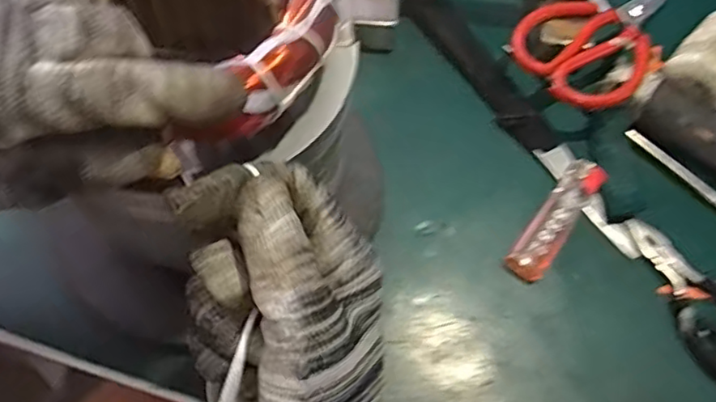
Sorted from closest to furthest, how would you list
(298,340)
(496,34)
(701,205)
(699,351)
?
(298,340), (699,351), (701,205), (496,34)

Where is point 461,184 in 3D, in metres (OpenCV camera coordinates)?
(0.067, -0.011, 0.403)

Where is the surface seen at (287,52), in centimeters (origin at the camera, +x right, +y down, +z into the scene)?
(-2.6, -5.6, 23.3)

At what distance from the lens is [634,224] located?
38.7 cm

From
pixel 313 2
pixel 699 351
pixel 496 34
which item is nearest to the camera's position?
pixel 313 2

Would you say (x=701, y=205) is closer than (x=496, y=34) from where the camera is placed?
Yes

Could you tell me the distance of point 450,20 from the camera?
1.481 feet

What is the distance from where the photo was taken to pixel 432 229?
38.7cm

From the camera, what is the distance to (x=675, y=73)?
41.5cm

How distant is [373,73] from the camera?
0.431 m

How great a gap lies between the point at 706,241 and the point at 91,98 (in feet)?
1.175

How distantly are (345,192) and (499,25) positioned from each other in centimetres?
19.8

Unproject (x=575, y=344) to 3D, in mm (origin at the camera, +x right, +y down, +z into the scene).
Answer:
(125, 83, 356)

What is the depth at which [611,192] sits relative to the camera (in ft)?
1.296

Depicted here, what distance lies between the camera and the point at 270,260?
19.9 centimetres

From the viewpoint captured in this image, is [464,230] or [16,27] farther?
[464,230]

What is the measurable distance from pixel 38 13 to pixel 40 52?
16 millimetres

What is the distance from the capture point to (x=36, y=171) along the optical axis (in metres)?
0.219

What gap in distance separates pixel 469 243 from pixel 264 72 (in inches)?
7.85

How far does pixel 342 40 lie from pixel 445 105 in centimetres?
16.1

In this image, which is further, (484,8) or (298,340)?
(484,8)

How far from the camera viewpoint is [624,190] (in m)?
0.395

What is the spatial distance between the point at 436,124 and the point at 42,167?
0.262 m
